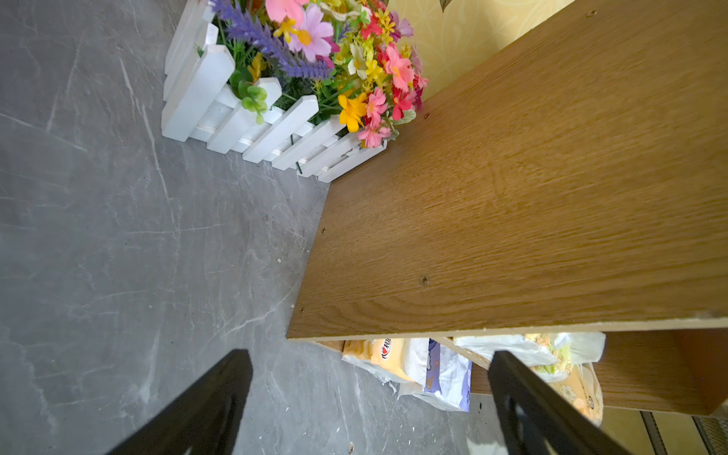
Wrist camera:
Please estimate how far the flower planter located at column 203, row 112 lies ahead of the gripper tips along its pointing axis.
6.5in
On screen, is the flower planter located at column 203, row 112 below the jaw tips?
No
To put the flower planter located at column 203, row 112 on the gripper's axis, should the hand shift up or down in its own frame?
Up
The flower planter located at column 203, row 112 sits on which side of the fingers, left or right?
Left
